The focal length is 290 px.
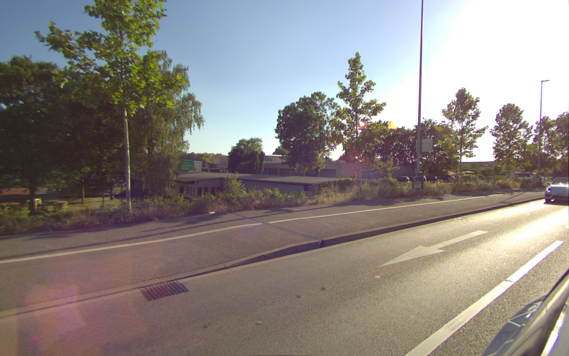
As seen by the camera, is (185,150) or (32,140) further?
(185,150)

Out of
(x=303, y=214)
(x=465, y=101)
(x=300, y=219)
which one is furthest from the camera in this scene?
(x=465, y=101)

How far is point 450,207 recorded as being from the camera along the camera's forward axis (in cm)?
1172

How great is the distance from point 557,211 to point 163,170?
30877mm

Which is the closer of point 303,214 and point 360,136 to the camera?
point 303,214

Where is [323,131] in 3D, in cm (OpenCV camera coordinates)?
(690, -676, 4777)

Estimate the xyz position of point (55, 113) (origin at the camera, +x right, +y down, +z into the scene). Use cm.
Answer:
(-2024, -525, 2644)

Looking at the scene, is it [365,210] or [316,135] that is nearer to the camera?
[365,210]

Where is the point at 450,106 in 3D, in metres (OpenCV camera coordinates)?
(14.40, -5.57, 24.94)

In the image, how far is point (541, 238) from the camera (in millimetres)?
6799

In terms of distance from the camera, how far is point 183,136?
111 ft

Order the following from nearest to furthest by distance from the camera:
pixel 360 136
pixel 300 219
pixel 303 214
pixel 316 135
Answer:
1. pixel 300 219
2. pixel 303 214
3. pixel 360 136
4. pixel 316 135

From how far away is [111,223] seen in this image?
7612mm

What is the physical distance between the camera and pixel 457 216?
10.3 m

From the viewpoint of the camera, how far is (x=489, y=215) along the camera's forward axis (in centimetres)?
1029

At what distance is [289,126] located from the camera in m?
42.9

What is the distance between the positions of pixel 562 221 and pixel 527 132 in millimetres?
28741

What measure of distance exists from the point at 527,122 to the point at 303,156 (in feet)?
88.3

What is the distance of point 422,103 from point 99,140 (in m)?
30.2

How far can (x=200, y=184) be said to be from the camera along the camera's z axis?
136ft

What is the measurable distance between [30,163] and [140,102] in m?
25.7

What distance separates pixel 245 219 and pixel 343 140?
32.1ft

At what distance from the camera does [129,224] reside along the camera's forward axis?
7.27 meters
